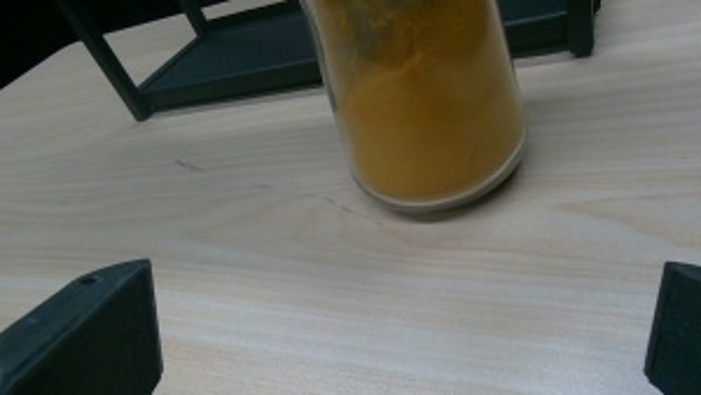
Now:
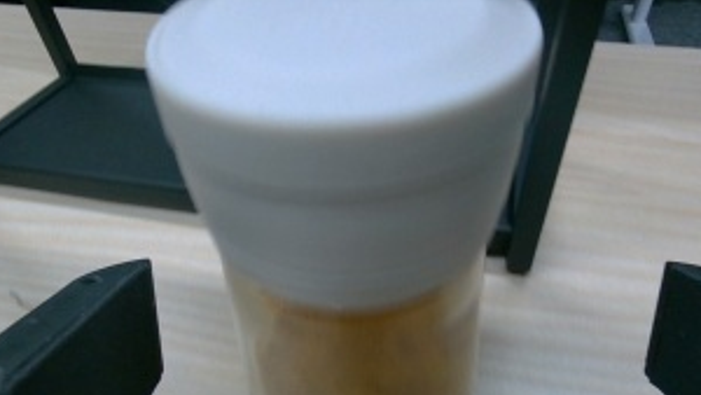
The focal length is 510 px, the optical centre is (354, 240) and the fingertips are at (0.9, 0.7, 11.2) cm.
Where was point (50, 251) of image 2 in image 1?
[200, 134]
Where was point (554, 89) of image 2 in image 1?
out of view
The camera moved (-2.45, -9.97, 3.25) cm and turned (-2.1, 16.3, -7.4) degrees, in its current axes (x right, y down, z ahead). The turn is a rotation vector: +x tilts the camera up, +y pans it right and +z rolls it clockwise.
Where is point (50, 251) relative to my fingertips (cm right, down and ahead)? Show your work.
Same point in image 1: (200, 134)
Lens distortion: small
Corrected for the turn = (200, 134) rotated by (2.1, -16.3, 7.4) degrees = (39, 66)
Parallax in y = 66 - 251 = -185 px
Pixels from centre = 66 - 240 = -174 px
Depth = (focal length * move down - pixels from centre * move ahead) / parallax = (510 * (-9.97) - (-174) * 3.25) / (-185) = (-5084.7 - (-565.5)) / (-185) = -4519.2 / (-185) = 24.4 cm
Right of the camera: about -14.7 cm
Down from the camera: about 0.5 cm
Offset = (right, down, depth) - fingertips = (-14.7, 0.5, 24.4) - (0.9, 0.7, 11.2) = (-15.6, -0.2, 13.2) cm
Between the fingers? no
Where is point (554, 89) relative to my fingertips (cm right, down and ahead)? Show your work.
Same point in image 1: out of view, so can't triangulate
Depth: about 16.5 cm
Right of the camera = (x - centre x) * depth / focal length = (554 - 354) * 16.5 / 510 = 6.5 cm
Down from the camera = (y - centre y) * depth / focal length = (89 - 240) * 16.5 / 510 = -4.9 cm
Offset = (right, down, depth) - fingertips = (6.5, -4.9, 16.5) - (0.9, 0.7, 11.2) = (5.6, -5.6, 5.3) cm
Between the fingers? no
